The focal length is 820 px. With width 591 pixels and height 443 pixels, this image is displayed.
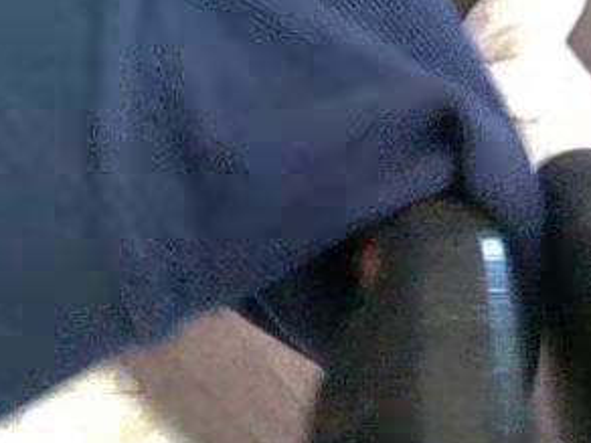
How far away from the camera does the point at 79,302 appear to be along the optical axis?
0.287 feet

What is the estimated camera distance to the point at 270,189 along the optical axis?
0.276 ft

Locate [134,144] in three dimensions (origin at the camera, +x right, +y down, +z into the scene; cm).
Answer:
(-1.6, -0.8, 8.7)

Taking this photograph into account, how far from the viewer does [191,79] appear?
8.9 centimetres

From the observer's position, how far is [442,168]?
82 mm

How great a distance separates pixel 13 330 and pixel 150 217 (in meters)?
0.020

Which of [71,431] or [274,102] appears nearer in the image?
[274,102]

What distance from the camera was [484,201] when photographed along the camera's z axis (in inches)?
3.10

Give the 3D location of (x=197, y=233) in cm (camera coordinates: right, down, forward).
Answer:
(-1.0, 0.1, 8.6)

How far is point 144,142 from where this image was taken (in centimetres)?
8.7

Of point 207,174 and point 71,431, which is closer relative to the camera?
point 207,174

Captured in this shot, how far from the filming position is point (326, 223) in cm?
8.3

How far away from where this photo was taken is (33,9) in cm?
9.0

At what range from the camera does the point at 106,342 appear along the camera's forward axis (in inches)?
3.55

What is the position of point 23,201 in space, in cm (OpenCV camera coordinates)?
(-2.8, -0.2, 8.7)

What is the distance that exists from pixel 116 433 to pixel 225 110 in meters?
0.858

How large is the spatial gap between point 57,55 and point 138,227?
2.1 centimetres

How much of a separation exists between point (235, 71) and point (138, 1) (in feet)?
0.045
